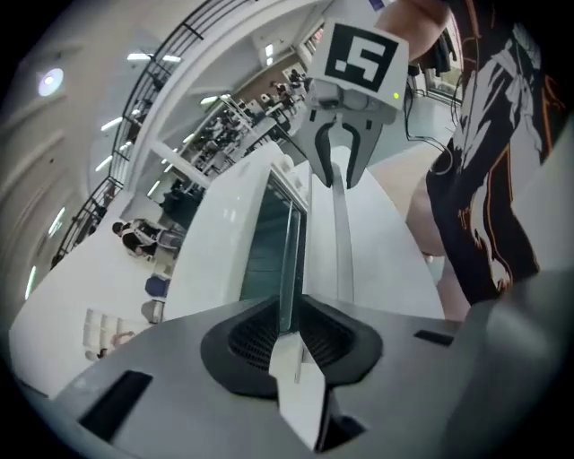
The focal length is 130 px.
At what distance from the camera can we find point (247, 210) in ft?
0.627

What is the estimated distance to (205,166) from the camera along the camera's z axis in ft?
10.563

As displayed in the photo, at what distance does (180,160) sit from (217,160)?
1.000 m

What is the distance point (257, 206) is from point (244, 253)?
0.078 meters

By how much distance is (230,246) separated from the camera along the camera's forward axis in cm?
17.4

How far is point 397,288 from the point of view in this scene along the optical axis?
0.788 ft

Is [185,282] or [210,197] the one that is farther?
[210,197]

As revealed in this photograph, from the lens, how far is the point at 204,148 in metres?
2.859

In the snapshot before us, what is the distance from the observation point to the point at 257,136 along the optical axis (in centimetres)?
174.7

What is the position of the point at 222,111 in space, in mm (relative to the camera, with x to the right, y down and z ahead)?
(-1516, -2720, 2365)

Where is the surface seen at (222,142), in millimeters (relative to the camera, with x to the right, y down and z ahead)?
(-1590, -2111, 2770)

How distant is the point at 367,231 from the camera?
1.116ft

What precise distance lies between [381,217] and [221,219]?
0.397 m

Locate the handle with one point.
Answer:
(341, 241)

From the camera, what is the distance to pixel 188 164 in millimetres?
2962

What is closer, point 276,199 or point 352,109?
point 352,109

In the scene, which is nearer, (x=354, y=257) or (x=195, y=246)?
(x=195, y=246)

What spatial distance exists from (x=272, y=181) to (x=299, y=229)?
146 mm
